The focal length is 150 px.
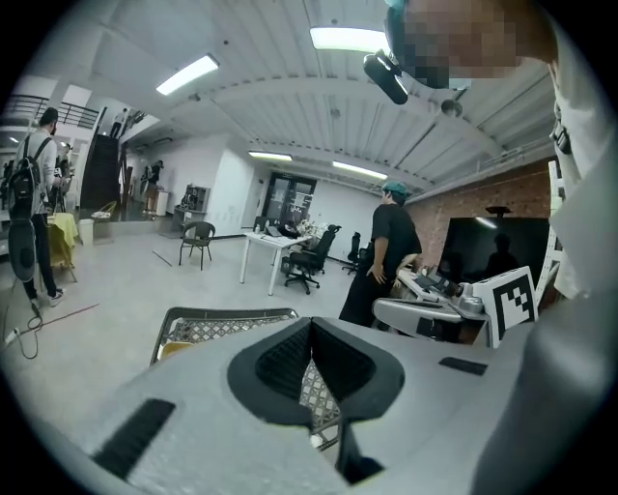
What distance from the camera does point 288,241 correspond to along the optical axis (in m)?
2.212

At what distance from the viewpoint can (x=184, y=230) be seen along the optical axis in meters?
2.046

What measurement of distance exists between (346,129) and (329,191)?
2.464 meters

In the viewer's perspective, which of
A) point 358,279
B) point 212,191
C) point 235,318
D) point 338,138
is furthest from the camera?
point 212,191

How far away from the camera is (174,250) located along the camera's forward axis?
7.414ft

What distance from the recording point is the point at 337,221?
4.652 meters

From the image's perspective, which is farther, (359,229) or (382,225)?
(359,229)

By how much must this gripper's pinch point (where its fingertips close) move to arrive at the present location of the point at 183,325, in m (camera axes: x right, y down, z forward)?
(-0.513, 0.264, 0.328)

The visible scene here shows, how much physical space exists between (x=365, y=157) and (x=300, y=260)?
2784 mm

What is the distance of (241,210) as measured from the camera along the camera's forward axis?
448.0cm

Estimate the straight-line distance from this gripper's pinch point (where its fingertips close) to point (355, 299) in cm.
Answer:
118.7

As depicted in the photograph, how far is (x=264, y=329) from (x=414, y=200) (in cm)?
466.5

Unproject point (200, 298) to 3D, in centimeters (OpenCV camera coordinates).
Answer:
(-129.7, 61.6, 145.2)

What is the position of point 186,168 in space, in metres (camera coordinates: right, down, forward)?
(-3.508, -2.240, 3.160)

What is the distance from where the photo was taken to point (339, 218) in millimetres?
4628

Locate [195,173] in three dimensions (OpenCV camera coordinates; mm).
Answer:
(-3102, -2000, 3145)

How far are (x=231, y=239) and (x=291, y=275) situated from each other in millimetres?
2581

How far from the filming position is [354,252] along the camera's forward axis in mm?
4118

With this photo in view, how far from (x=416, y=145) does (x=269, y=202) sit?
4.481 m

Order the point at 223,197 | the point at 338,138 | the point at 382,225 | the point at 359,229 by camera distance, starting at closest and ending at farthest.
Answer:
the point at 382,225
the point at 338,138
the point at 223,197
the point at 359,229

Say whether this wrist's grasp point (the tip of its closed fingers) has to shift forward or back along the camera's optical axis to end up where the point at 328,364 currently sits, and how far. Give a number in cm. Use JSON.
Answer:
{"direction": "back", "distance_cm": 2.9}

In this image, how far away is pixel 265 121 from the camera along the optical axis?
239.7cm

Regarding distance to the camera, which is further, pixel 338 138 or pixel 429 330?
pixel 338 138

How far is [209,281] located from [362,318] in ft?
6.585

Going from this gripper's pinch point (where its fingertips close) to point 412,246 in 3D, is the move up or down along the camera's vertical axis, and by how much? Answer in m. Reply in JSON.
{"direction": "up", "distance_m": 0.059}

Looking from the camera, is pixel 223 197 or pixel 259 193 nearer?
pixel 223 197

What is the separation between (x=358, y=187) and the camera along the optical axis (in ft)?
14.318
